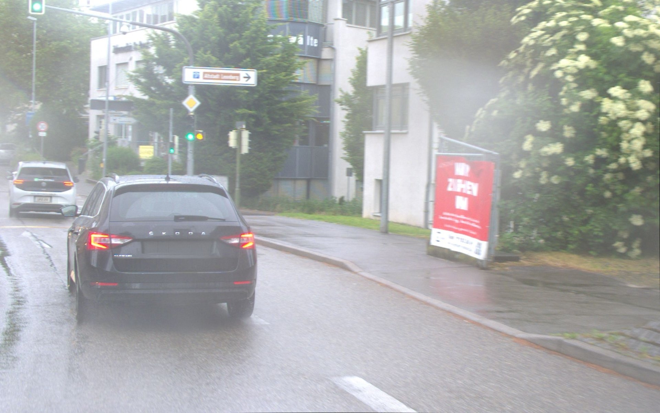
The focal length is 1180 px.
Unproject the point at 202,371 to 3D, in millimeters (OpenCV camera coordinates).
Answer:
(-1105, 1485, 10411)

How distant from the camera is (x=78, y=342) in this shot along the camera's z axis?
34.8ft

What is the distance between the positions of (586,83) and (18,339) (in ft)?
44.3

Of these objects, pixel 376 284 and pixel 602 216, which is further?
pixel 602 216

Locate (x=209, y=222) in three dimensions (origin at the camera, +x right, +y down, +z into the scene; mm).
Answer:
(-1075, 179, 10657)

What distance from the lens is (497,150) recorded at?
70.9 ft

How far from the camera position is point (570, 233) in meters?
20.5

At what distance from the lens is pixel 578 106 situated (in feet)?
66.6

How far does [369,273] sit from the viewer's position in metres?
17.9

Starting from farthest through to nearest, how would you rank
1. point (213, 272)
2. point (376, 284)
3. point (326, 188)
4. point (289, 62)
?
point (326, 188), point (289, 62), point (376, 284), point (213, 272)

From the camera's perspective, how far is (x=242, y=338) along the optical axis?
35.5 ft

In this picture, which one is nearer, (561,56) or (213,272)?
(213,272)

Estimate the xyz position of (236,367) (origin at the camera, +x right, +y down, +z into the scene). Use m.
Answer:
(-0.73, 1.31, 9.43)

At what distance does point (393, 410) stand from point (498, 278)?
1012 centimetres

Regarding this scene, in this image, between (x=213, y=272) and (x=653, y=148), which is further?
(x=653, y=148)

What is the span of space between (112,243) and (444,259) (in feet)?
32.3

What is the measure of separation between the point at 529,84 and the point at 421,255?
13.6 feet

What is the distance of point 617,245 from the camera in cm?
2084

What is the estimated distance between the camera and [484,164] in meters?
18.4

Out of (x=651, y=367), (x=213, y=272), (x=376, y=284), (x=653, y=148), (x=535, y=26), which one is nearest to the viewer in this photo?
(x=651, y=367)

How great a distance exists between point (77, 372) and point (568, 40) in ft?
44.5

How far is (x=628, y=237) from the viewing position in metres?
20.5

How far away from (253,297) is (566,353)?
9.30ft
